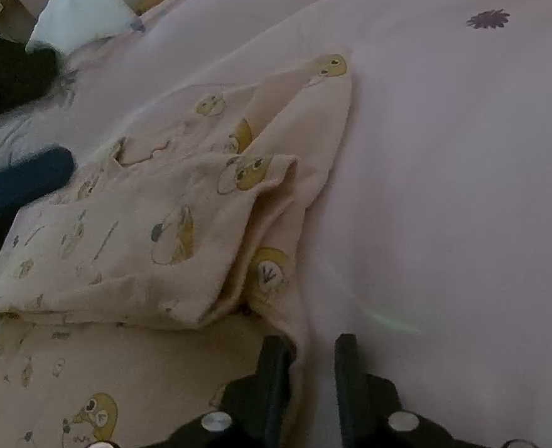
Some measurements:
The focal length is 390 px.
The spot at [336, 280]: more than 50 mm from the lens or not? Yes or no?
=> Yes
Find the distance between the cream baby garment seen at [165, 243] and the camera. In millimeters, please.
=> 174 mm
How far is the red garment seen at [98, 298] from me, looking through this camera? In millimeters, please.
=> Not visible
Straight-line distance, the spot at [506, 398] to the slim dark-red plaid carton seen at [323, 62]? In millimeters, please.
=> Not visible
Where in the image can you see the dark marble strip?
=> Dark marble strip not found
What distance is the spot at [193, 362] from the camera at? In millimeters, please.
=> 129 mm
